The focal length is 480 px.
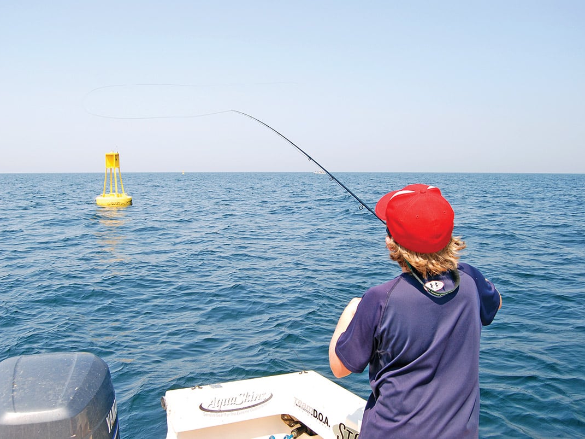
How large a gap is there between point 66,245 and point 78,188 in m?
39.3

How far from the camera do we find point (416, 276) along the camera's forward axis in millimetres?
1543

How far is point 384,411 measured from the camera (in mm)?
1613

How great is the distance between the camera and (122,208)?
76.6ft

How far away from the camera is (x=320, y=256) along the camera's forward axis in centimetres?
1183

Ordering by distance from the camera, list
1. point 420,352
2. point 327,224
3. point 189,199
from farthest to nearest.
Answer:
point 189,199 > point 327,224 > point 420,352

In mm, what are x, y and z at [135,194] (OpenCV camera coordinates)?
(-12400, -1985, 38505)

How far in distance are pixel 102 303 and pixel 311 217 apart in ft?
41.5

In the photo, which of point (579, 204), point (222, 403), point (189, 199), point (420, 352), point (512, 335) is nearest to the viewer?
point (420, 352)

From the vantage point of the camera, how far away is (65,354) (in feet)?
9.29

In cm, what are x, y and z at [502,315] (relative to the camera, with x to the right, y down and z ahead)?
(315, 144, 717)

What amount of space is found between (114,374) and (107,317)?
2119 mm

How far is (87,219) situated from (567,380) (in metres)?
18.2

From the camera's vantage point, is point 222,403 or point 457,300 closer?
point 457,300

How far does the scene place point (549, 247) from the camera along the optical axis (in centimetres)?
1249

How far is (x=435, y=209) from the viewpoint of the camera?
1.56m

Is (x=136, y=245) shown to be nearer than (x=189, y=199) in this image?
Yes

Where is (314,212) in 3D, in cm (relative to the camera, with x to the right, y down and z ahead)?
(105, -33, 2247)

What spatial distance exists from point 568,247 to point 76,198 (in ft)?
97.2

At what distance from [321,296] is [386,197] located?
22.4 ft

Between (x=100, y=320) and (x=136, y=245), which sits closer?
(x=100, y=320)

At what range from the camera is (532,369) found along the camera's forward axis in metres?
5.47

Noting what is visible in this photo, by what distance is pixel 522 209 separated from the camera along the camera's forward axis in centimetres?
2306
